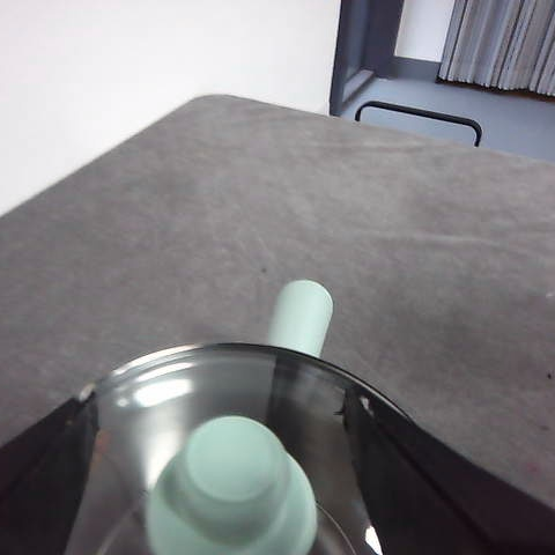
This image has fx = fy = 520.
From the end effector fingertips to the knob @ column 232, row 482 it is 31 millimetres.
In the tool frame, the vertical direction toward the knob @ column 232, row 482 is down.
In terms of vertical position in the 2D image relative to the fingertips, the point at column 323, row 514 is further down.
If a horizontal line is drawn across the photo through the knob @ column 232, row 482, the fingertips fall above it.
